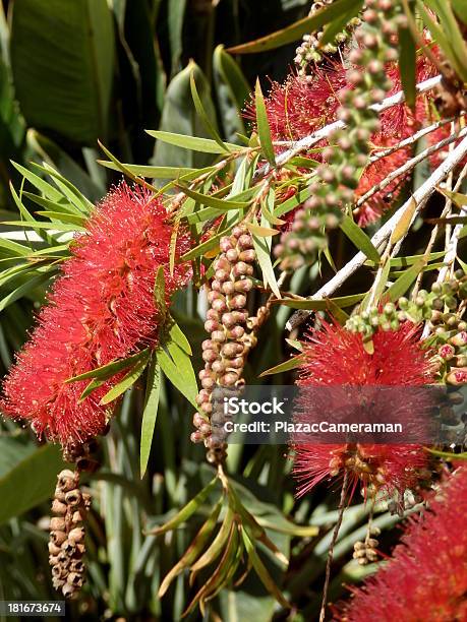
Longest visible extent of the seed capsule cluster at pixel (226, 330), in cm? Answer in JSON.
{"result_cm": 9.8}

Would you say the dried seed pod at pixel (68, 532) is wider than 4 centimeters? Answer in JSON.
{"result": false}

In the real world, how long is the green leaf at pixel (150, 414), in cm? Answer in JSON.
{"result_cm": 5.7}

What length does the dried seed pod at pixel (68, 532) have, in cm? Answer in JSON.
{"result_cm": 7.1}

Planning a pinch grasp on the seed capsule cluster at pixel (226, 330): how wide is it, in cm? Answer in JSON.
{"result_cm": 2.1}

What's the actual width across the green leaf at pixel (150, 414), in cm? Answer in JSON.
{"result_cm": 0.7}

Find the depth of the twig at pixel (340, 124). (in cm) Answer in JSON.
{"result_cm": 53.5}

